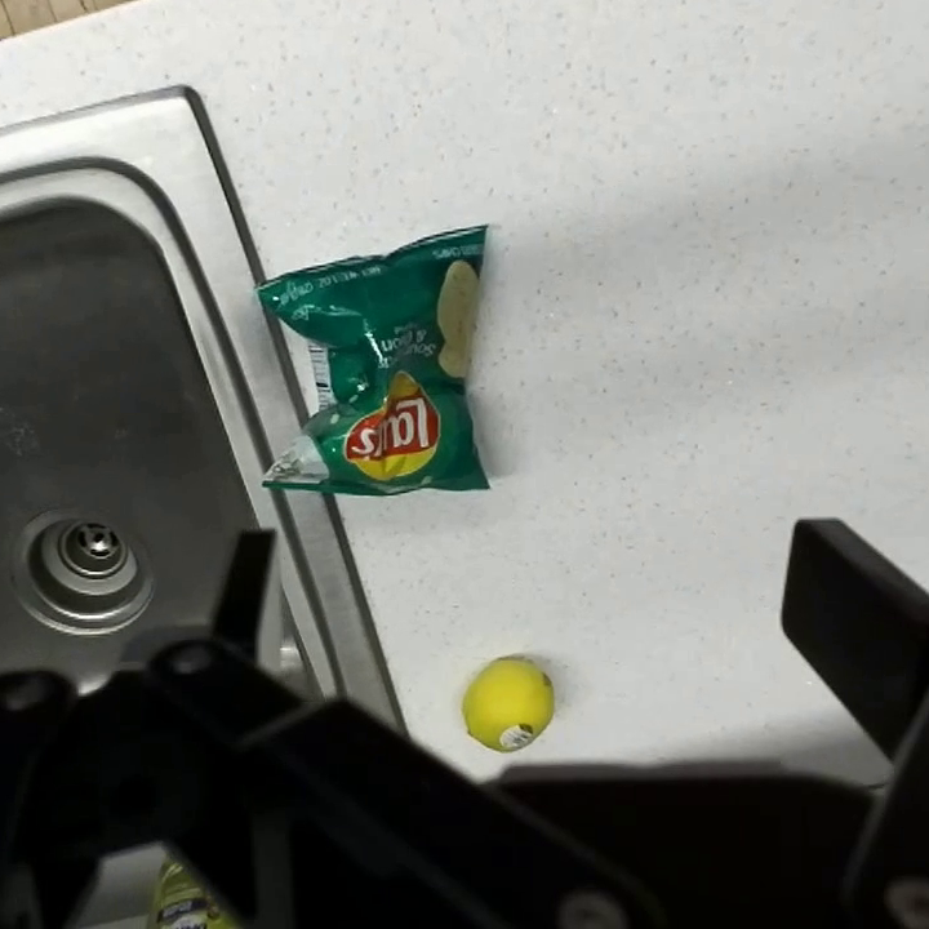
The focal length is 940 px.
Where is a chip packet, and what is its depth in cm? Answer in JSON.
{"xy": [410, 334], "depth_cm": 48.5}
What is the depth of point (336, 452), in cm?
49.8
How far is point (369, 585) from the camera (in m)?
0.608
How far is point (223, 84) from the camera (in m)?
0.481
